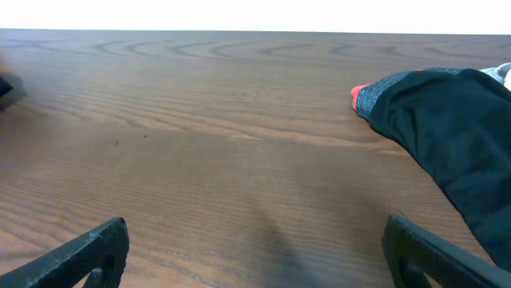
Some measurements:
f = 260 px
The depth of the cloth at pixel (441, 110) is 287 millimetres.
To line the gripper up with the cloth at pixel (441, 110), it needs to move 209 millimetres right.
